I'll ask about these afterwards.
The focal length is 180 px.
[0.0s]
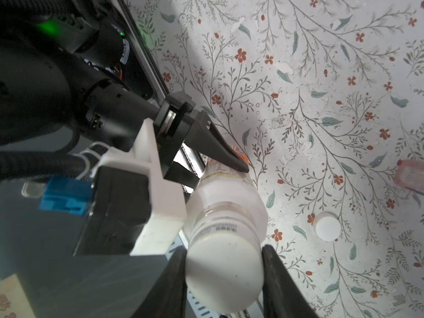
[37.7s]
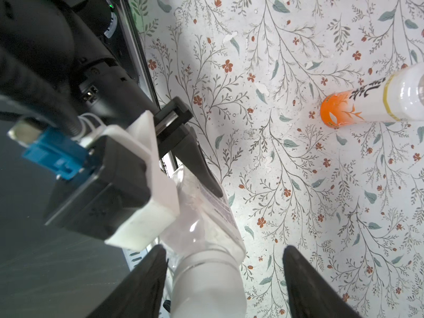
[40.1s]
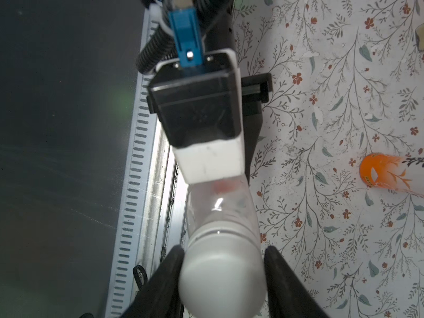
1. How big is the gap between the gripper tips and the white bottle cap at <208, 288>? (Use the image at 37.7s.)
Around 0.6 in, I'd say.
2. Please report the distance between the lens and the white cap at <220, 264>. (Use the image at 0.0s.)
Around 3.4 in.
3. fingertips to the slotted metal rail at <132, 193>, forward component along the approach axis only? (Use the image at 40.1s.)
7.3 in forward.
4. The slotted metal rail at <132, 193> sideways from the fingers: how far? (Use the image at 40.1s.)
It comes to 6.4 in to the left.
